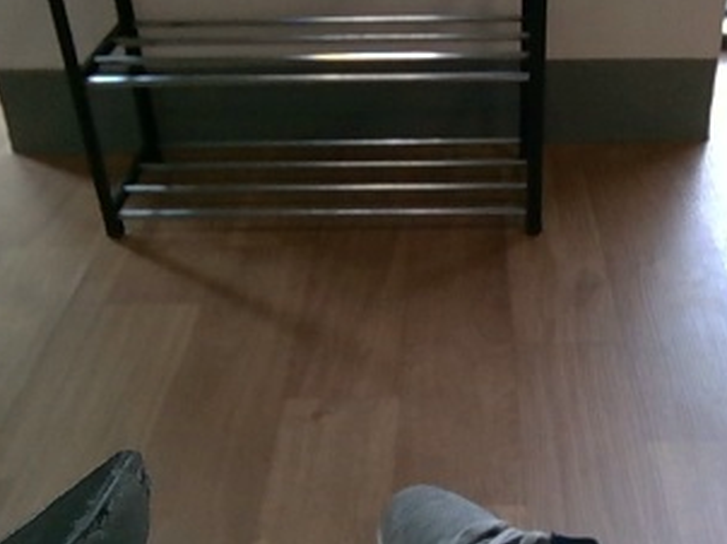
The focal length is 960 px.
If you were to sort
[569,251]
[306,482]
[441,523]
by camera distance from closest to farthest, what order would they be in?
[441,523]
[306,482]
[569,251]

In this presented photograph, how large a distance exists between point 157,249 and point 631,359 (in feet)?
1.784

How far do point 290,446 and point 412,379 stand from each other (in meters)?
0.132

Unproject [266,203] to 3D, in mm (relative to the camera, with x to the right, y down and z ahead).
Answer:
(-116, -84, 1187)

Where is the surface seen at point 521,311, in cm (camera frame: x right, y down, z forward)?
(16.0, 4.0, 95.8)

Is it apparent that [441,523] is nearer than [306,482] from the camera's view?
Yes

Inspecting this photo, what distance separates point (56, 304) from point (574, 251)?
0.552 m

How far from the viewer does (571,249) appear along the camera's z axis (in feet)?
3.466

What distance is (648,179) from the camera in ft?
3.890

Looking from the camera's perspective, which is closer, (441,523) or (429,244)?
(441,523)

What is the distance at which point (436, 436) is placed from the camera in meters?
0.815

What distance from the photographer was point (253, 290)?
102.5 cm

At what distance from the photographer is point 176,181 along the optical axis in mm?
1245

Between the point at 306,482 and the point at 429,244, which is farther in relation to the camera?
the point at 429,244

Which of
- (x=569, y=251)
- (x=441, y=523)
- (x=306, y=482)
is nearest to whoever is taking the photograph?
(x=441, y=523)

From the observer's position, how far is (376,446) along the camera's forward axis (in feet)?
2.667

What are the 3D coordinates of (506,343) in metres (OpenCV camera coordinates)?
(0.139, 0.068, 0.917)

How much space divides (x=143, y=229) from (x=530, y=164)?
457 mm

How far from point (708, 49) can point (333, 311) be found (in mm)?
605

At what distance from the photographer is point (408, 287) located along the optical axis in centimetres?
101.1

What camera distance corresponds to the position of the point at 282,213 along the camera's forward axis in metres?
1.128

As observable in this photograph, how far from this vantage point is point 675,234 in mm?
1067

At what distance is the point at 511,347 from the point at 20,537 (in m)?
0.845
